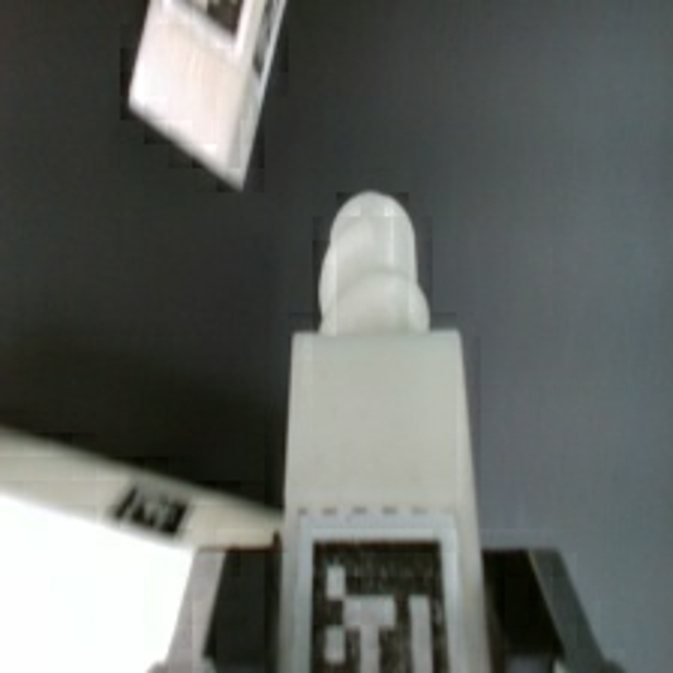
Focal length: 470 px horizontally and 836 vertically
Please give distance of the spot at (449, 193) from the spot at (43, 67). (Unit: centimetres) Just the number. 14.5
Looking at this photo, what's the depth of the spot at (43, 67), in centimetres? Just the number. 16.5
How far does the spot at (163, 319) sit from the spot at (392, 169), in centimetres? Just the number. 8.8
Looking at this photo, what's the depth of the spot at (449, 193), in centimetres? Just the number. 17.4
